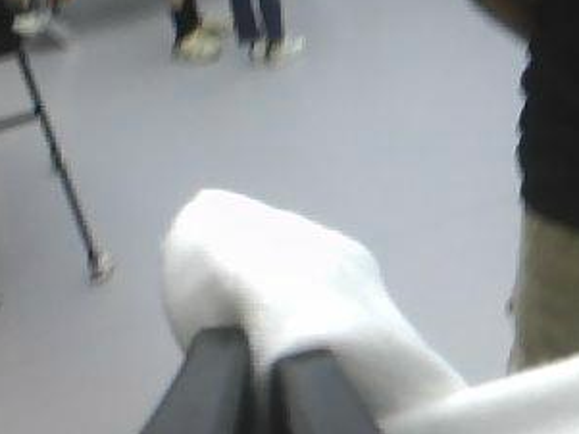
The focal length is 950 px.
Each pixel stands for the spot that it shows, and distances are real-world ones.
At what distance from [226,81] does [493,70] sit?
1.041m

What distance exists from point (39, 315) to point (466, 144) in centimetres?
135.8

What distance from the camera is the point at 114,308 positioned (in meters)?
2.646

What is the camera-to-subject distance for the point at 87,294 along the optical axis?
2.726 m

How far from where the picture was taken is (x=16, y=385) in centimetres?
246.3

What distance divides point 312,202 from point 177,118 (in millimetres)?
932

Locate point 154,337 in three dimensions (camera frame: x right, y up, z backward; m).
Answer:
(-0.352, -0.313, -2.502)

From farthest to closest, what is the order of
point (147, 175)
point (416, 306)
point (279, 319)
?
point (147, 175)
point (416, 306)
point (279, 319)

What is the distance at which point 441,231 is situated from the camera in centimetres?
255.3

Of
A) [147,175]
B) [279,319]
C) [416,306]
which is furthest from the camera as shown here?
[147,175]

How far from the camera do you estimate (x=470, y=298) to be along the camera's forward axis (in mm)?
2287

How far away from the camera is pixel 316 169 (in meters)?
2.985

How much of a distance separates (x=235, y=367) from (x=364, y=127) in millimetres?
3071

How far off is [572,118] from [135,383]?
165.1 centimetres

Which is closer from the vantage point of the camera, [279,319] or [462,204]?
[279,319]

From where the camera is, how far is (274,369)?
10.6cm

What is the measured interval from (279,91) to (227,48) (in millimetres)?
626

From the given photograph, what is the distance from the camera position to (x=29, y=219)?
10.259 feet

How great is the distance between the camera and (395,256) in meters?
2.507

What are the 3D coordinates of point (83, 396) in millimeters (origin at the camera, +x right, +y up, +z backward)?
(-507, -441, -2372)

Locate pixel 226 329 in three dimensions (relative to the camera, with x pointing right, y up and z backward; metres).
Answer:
(-0.008, -0.014, -0.117)

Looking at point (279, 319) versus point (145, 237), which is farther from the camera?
point (145, 237)
